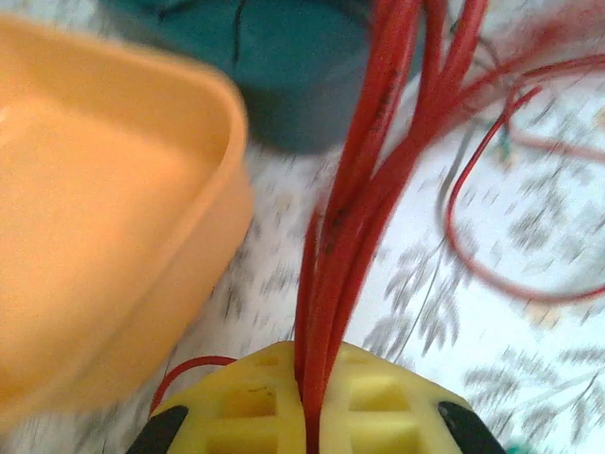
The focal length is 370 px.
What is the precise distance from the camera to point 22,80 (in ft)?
0.823

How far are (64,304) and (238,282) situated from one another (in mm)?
90

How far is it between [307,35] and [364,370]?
266 millimetres

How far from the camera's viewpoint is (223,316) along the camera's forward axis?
177 millimetres

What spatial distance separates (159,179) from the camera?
0.220 meters

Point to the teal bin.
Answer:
(284,76)

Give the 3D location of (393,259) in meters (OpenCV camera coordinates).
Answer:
(0.043, 0.016, 0.181)

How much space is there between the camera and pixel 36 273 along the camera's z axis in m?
0.197

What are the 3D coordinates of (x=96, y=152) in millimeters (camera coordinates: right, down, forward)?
(-135, -49, 237)

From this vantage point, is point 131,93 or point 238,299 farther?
point 131,93

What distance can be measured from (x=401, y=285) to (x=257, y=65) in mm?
187

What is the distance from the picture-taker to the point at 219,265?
182 millimetres

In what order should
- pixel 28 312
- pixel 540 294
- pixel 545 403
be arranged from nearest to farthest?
pixel 545 403
pixel 540 294
pixel 28 312

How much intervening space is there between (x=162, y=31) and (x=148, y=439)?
0.626 feet

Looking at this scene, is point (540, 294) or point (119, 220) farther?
point (119, 220)

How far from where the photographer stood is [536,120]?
21.3 cm

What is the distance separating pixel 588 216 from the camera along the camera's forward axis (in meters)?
0.180

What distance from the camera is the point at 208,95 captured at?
16.8 centimetres
